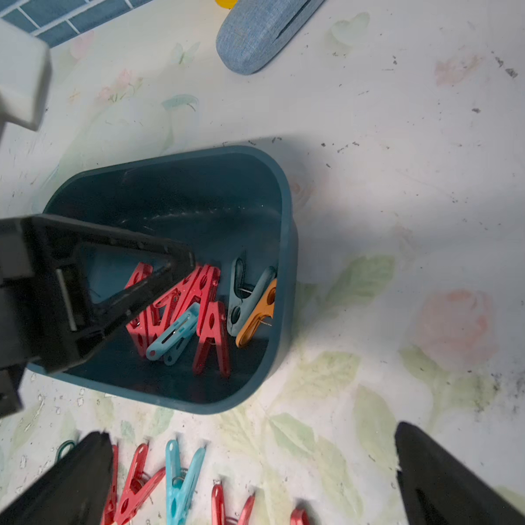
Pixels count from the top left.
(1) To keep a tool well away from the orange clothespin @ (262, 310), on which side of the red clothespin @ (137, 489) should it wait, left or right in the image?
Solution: Left.
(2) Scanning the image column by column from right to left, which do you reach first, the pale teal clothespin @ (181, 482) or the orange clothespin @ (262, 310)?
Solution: The orange clothespin.
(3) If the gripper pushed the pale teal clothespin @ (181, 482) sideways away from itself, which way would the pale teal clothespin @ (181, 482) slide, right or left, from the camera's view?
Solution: Left.
